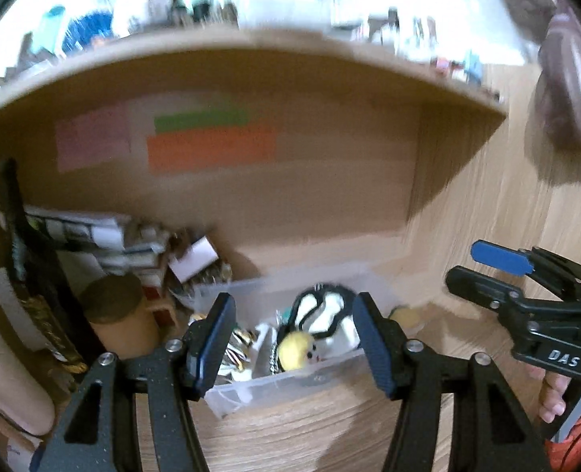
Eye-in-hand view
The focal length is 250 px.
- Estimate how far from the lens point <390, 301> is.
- 31.1 cm.
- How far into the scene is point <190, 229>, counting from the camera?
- 37.1 cm.
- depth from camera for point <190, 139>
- 33.0 cm.
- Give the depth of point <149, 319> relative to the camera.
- 24.8 cm.
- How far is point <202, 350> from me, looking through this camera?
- 7.4 cm.
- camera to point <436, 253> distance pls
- 45.9 cm.
